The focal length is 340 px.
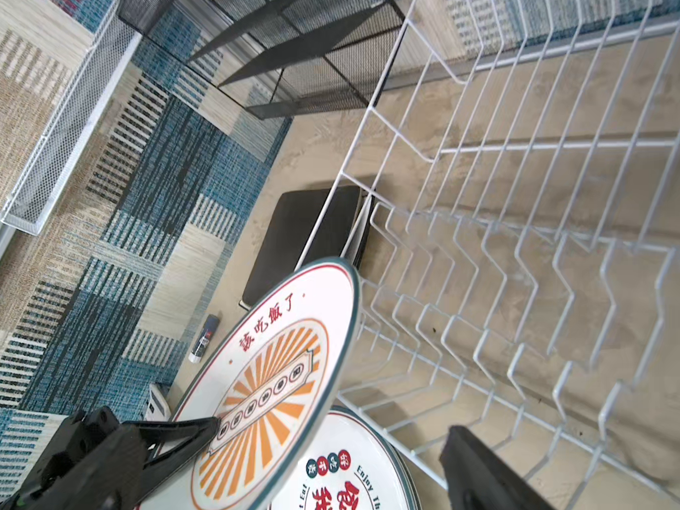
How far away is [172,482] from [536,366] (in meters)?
0.302

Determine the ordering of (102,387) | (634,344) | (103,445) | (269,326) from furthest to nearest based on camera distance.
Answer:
(102,387) → (634,344) → (269,326) → (103,445)

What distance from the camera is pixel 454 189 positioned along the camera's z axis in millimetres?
437

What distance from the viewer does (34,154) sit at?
1.645ft

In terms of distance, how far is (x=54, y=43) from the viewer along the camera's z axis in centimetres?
51.7

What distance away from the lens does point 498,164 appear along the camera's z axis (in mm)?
408

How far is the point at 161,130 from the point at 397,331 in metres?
0.605

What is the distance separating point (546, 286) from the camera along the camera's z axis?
1.102 feet

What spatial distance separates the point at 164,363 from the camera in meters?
0.761

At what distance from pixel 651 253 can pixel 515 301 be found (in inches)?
3.91

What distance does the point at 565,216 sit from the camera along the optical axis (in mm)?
345

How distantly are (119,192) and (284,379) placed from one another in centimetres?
62.2

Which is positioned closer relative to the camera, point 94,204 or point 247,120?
point 94,204

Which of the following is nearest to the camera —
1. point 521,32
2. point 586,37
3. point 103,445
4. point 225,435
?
point 103,445

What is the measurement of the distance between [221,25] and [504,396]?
75.3 centimetres

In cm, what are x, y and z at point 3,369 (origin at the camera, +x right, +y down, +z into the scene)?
(-64.0, 20.4, 55.2)

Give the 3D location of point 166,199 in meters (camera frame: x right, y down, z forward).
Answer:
(-0.383, -0.113, 0.692)

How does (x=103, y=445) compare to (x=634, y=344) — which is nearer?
(x=103, y=445)

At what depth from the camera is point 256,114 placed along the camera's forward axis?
0.667 m

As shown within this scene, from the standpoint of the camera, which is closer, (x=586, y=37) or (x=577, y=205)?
(x=577, y=205)

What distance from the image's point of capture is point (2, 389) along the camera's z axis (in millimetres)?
556

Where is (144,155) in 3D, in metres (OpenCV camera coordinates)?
(-0.407, -0.193, 0.647)

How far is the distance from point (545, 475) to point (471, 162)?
30.7 cm
